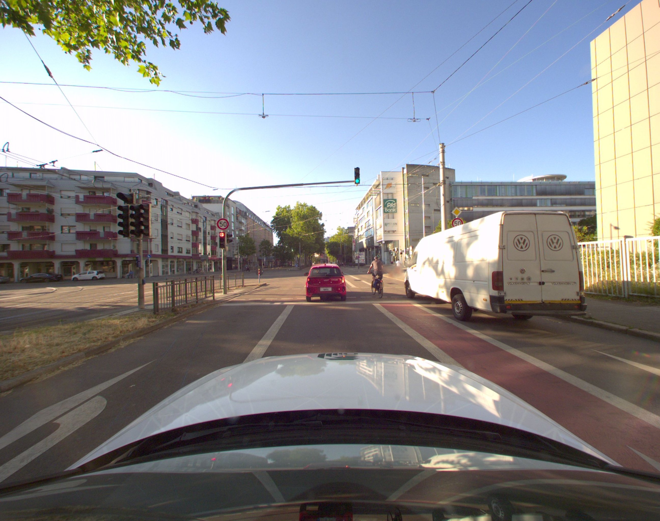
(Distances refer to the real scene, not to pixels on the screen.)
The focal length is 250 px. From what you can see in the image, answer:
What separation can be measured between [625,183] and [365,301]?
28074 millimetres

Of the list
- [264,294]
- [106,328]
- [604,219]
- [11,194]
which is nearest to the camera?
[106,328]

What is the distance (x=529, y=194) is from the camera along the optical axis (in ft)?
213

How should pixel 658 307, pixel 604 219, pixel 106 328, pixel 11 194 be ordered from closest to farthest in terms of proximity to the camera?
pixel 106 328 < pixel 658 307 < pixel 604 219 < pixel 11 194

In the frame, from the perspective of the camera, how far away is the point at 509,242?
504 cm

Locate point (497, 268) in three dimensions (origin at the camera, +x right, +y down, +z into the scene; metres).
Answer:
(3.35, 0.19, 5.06)

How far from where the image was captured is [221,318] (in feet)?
22.9

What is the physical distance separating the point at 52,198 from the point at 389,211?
6423 cm

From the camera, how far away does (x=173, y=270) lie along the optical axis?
53.6 metres

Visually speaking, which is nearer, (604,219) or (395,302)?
(395,302)

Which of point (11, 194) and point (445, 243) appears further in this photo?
point (11, 194)

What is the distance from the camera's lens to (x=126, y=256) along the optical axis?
40.0 metres

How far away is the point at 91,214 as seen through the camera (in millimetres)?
39595

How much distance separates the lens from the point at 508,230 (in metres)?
5.09

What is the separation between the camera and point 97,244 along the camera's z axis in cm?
3959

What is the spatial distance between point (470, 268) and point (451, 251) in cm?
111

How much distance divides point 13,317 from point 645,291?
20.8 metres

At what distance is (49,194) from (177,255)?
1899 cm

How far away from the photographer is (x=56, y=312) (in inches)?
375

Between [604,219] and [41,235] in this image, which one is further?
[41,235]

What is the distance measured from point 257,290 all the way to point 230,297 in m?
2.82

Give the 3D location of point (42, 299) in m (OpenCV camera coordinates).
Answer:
(-16.63, 2.24, 14.05)

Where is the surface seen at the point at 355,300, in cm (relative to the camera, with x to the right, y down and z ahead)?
(84, 165, 995)
